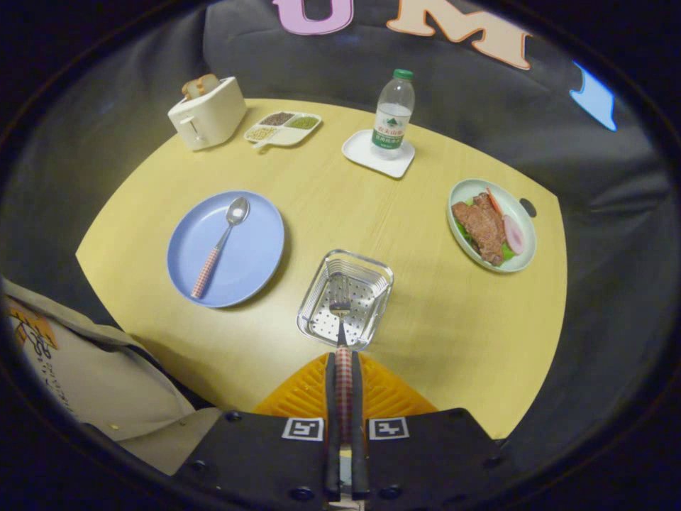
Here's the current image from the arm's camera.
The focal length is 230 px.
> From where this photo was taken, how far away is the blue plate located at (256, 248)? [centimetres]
34.3
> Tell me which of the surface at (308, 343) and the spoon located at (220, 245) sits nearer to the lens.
surface at (308, 343)
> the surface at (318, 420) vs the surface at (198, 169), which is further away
surface at (198, 169)
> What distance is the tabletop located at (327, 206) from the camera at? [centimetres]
38.3
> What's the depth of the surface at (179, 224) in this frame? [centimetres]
32.5
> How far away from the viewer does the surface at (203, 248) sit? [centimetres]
34.1
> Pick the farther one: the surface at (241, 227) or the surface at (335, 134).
surface at (335, 134)
